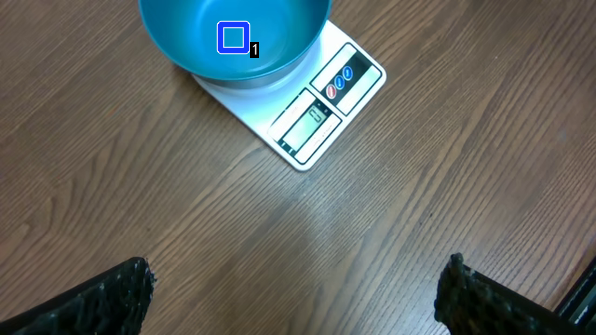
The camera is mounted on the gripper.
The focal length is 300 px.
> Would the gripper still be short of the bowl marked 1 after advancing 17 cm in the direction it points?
yep
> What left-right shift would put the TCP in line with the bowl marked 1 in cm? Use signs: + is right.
-6.9
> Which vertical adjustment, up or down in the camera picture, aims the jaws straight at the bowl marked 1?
up
